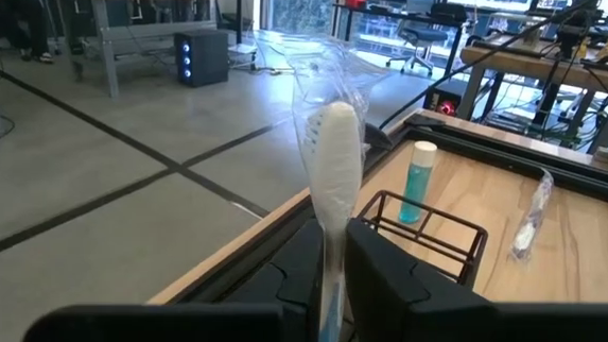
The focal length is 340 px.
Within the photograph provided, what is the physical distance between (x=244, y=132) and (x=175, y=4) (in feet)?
6.322

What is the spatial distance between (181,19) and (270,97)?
135.5cm

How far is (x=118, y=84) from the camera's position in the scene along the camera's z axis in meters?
3.388

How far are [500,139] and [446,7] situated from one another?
137.70 inches

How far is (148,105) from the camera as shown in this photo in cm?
296.7

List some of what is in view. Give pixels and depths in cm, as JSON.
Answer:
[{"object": "wrapped toothbrush", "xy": [332, 175], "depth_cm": 9.1}]

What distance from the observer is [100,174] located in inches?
78.50

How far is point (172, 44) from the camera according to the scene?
375.0 cm

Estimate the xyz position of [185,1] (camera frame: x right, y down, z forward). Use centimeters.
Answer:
(-126.8, -180.5, 361.8)

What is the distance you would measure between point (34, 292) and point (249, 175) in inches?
45.61

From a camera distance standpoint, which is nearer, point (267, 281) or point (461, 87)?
point (267, 281)

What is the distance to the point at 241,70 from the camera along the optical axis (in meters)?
4.148

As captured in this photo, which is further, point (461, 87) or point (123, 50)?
point (123, 50)

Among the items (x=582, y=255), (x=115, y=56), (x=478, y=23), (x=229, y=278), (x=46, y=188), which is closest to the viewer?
(x=229, y=278)

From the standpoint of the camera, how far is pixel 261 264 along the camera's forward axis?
303 millimetres

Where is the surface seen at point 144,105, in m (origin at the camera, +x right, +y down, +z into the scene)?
(-1.382, -0.566, 2.960)

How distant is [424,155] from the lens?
352 mm

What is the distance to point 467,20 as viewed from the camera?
3415mm
